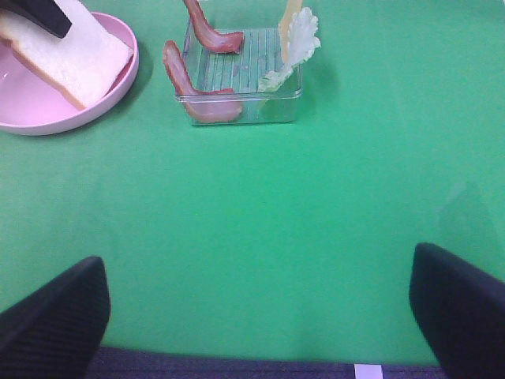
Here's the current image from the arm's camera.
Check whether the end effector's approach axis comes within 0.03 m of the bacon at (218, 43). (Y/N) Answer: N.
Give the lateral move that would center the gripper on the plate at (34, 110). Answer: Probably 24.9 cm left.
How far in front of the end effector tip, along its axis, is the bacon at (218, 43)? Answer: Looks like 43.1 cm.
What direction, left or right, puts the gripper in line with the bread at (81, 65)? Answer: From what I can see, left.
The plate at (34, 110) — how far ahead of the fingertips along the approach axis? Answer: I'd say 36.9 cm.
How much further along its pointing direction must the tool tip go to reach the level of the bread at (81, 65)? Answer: 38.8 cm along the approach axis.
